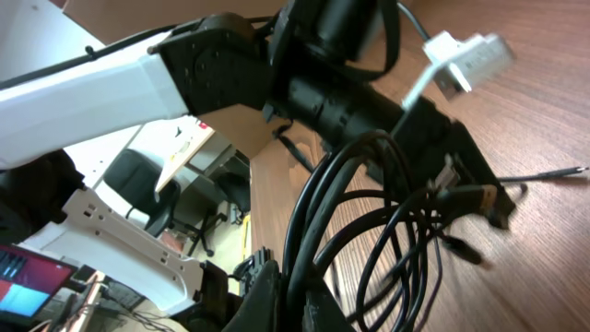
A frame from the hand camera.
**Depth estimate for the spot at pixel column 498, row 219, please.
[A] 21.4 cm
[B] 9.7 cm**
[A] 21.4 cm

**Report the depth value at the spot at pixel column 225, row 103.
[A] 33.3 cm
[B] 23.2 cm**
[B] 23.2 cm

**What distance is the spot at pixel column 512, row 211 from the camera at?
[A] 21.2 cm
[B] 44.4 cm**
[A] 21.2 cm

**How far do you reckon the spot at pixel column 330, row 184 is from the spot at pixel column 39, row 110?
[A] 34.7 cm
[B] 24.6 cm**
[B] 24.6 cm

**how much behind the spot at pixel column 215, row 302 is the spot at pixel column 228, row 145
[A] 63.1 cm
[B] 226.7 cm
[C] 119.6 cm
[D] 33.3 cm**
[B] 226.7 cm

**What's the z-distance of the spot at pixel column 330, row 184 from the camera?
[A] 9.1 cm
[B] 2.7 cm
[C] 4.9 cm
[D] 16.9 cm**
[A] 9.1 cm

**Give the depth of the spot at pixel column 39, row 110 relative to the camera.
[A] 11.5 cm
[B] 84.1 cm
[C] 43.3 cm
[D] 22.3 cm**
[D] 22.3 cm

